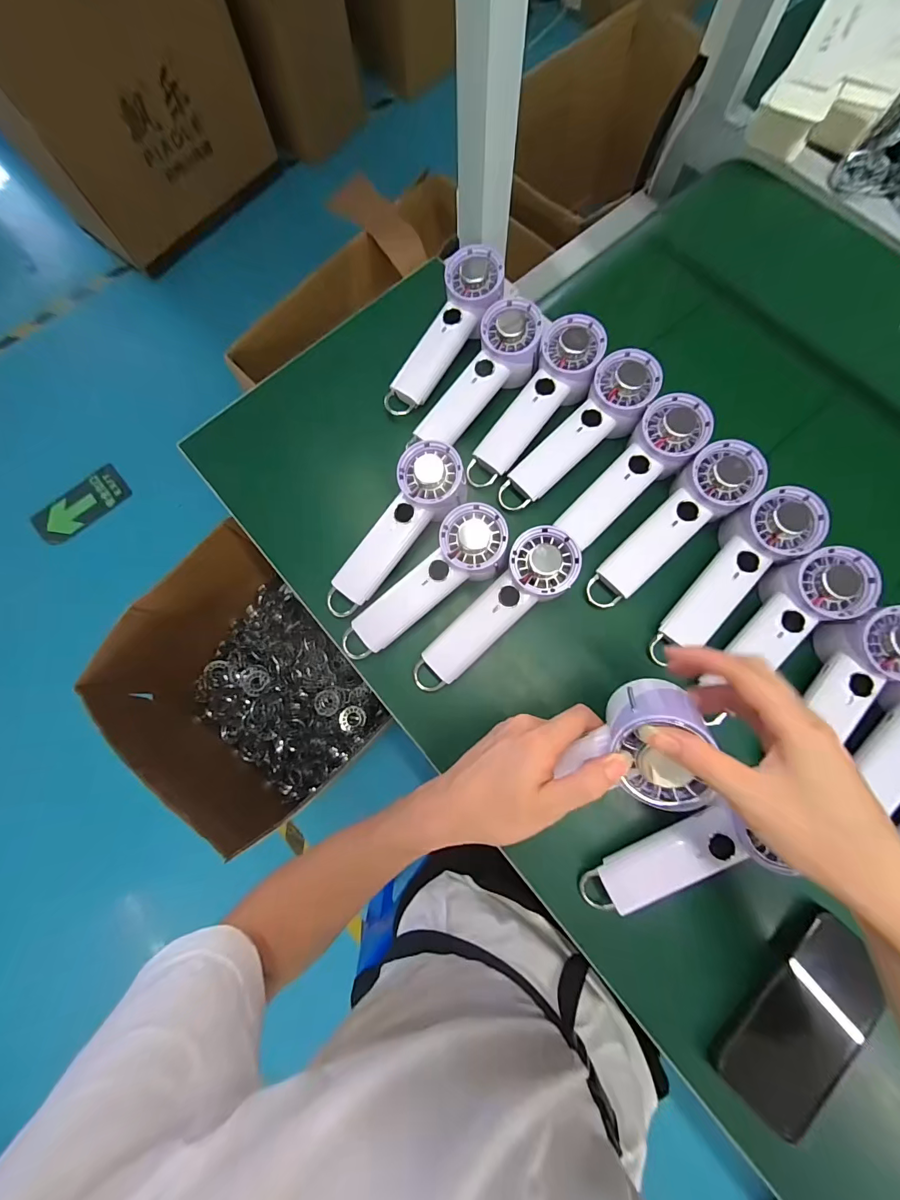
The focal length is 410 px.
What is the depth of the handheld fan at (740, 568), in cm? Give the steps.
Opposite edges: (648, 653), (824, 502)
Real size ≈ 22.6 cm
Apparent size = √((824 - 648)² + (653 - 502)²) = 232 px
Distance from the camera = focal length × real size / apparent size = 410 × 22.6 / 232 = 39.9 cm
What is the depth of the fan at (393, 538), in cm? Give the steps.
Opposite edges: (441, 443), (344, 617)
Real size ≈ 20.5 cm
Apparent size = √((441 - 344)² + (617 - 443)²) = 199 px
Distance from the camera = focal length × real size / apparent size = 410 × 20.5 / 199 = 42.2 cm
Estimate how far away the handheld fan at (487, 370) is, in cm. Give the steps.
Opposite edges: (533, 303), (447, 445)
Real size ≈ 18.1 cm
Apparent size = √((533 - 447)² + (445 - 303)²) = 166 px
Distance from the camera = focal length × real size / apparent size = 410 × 18.1 / 166 = 44.7 cm
